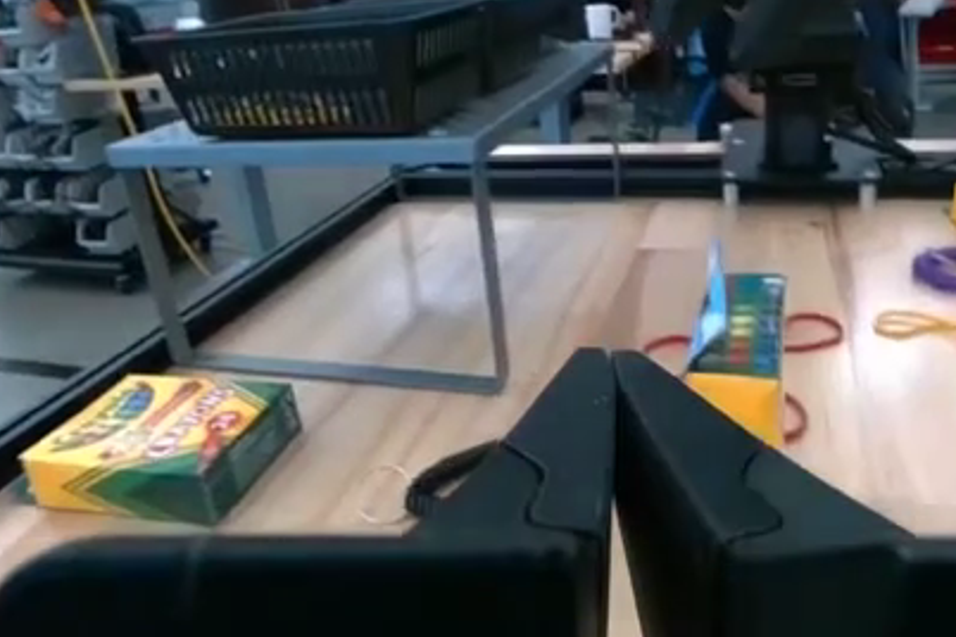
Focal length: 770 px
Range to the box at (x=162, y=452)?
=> ~329 millimetres
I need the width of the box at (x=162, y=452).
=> ~105 millimetres
